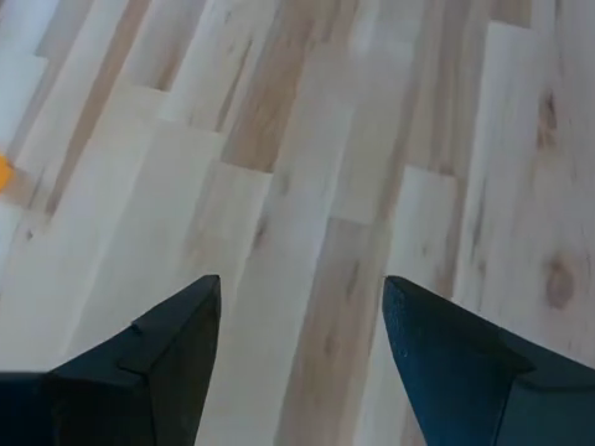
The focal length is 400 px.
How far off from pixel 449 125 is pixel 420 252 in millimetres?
99

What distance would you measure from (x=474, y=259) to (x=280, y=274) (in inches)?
5.00

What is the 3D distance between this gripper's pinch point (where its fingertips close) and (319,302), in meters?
0.15

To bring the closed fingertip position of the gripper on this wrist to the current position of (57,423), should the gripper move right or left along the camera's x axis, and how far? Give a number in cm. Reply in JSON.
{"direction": "left", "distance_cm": 2.4}

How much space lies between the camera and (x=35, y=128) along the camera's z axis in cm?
27.9

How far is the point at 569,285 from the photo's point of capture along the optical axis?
0.27m

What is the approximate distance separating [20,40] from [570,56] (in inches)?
16.93

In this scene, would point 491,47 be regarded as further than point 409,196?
Yes

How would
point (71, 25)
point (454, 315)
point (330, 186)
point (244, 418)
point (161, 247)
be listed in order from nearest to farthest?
point (454, 315) < point (244, 418) < point (161, 247) < point (330, 186) < point (71, 25)

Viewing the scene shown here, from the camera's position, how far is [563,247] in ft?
0.90

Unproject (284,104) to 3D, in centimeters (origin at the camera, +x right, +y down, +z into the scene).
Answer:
(-1.0, -8.7, 29.6)

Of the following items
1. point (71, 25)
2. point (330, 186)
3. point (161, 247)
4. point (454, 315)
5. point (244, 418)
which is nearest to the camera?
point (454, 315)

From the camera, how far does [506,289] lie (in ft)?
0.87

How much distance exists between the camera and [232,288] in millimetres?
254

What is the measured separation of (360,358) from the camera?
0.806 ft

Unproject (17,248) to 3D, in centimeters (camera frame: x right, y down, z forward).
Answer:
(-18.5, 1.7, 25.2)

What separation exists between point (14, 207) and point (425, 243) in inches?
10.97

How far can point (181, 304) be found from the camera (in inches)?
3.28

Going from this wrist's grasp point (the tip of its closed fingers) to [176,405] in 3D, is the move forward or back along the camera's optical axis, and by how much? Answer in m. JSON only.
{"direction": "back", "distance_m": 0.042}

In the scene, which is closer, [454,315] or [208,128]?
[454,315]

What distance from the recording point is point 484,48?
1.056ft

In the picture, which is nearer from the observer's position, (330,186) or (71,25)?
(330,186)

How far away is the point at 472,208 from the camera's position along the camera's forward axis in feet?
0.92

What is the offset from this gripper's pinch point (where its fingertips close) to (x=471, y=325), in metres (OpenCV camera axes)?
(0.031, 0.000, -0.030)

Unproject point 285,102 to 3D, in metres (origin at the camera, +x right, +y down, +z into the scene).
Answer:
(-0.009, -0.089, 0.297)

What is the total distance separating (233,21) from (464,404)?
32.1 cm

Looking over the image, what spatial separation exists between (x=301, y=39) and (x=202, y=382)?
0.29 metres
